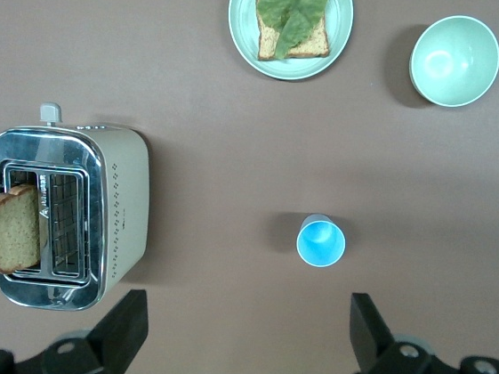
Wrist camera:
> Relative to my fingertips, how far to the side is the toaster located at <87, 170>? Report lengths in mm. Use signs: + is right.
-225
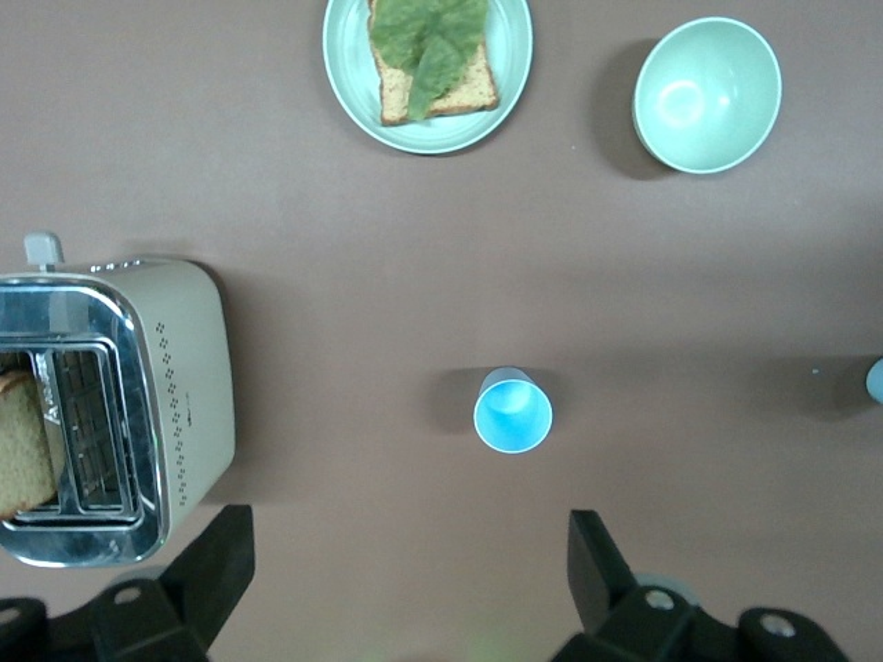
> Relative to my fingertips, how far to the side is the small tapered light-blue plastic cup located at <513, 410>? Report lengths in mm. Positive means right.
+84
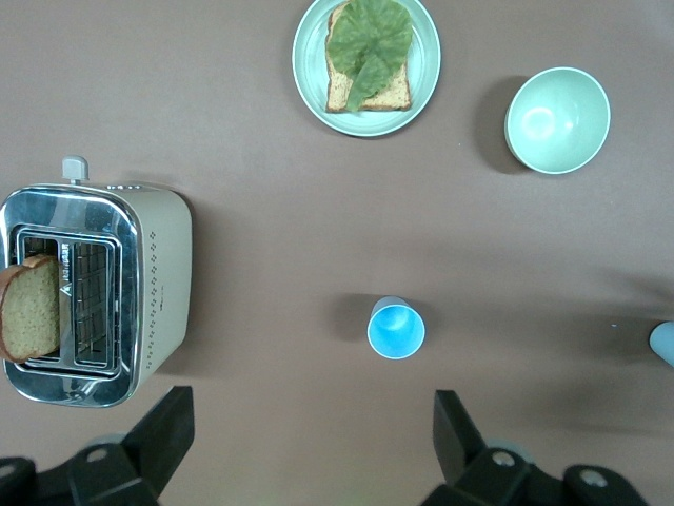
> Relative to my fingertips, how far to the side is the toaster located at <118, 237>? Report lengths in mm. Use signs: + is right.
-225
